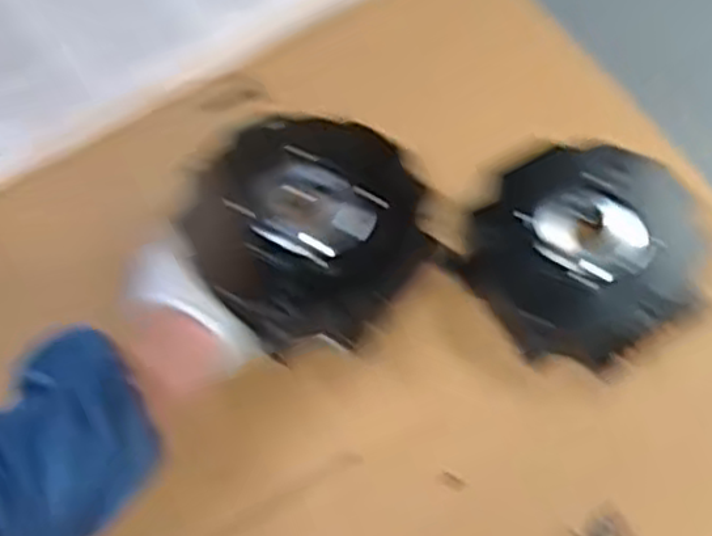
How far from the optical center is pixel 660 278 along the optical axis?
2.011 ft

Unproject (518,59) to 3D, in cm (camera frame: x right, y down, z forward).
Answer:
(15.8, -19.6, 84.5)

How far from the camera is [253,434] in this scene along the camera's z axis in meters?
0.608

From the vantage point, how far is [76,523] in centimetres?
46.8

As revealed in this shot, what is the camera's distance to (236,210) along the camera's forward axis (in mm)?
607

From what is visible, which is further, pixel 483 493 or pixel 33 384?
pixel 483 493

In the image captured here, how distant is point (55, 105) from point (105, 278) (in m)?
0.152

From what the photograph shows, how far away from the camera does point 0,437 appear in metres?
0.459

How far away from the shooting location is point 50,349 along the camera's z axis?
1.654ft

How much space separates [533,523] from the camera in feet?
1.884

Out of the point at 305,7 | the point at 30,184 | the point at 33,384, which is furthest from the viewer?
the point at 305,7

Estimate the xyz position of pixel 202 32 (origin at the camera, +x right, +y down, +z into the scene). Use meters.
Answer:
(-0.137, -0.212, 0.840)

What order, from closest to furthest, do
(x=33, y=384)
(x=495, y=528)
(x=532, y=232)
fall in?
(x=33, y=384) → (x=495, y=528) → (x=532, y=232)

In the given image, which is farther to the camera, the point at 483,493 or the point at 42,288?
the point at 42,288

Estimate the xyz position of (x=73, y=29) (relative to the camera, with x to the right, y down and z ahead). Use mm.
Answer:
(-252, -211, 843)

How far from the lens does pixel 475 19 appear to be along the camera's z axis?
846 mm

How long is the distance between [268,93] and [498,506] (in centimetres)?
41.4

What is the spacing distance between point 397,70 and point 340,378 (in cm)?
34.0

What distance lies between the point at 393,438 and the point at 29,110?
1.400ft

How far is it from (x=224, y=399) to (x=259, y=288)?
90 millimetres

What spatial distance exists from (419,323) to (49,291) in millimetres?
352

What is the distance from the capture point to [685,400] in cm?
61.4
